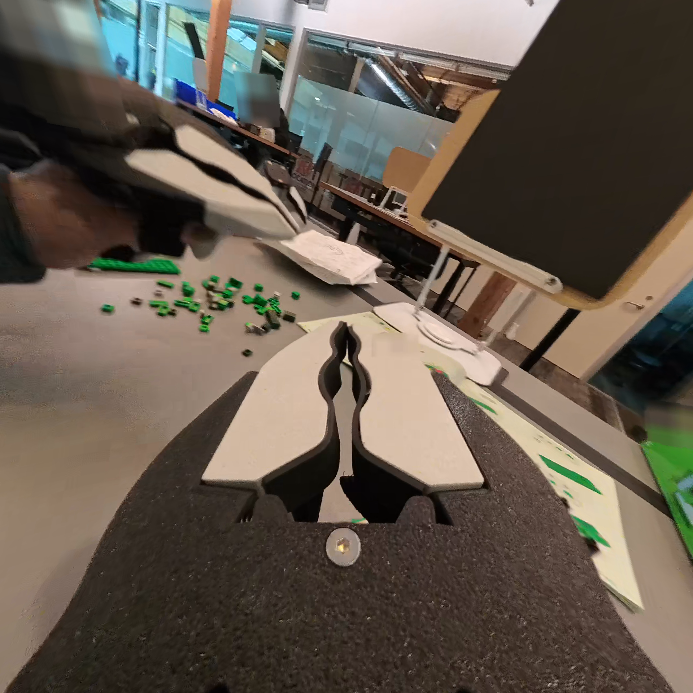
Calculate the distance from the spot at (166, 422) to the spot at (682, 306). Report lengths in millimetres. about 4231 mm
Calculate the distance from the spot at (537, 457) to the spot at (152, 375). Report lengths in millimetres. about 395 mm
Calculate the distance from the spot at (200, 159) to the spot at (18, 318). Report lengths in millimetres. about 186 mm
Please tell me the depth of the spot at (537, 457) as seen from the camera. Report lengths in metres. about 0.330 m
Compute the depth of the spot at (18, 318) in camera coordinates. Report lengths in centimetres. about 21.6 cm
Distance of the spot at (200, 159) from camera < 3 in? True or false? false
